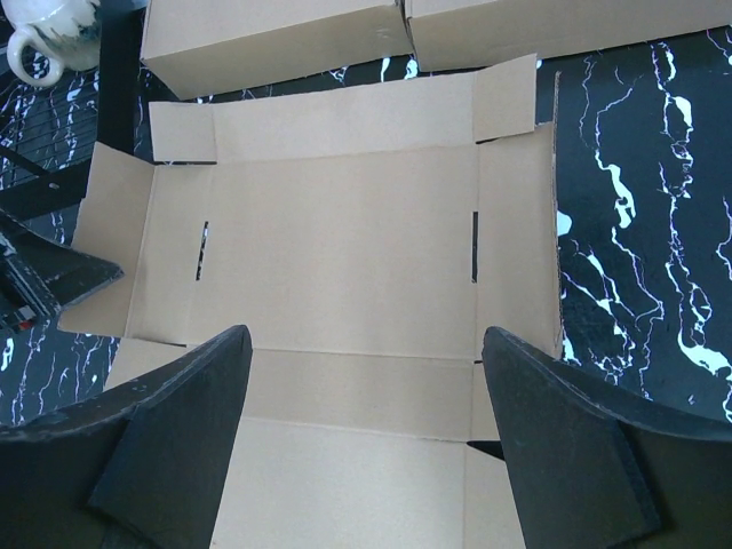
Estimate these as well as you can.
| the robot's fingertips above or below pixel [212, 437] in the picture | Above. |
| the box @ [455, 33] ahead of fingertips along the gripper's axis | 30.8 cm. |
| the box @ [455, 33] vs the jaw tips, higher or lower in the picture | Higher. |
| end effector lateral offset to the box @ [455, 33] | 7.3 cm to the right. |
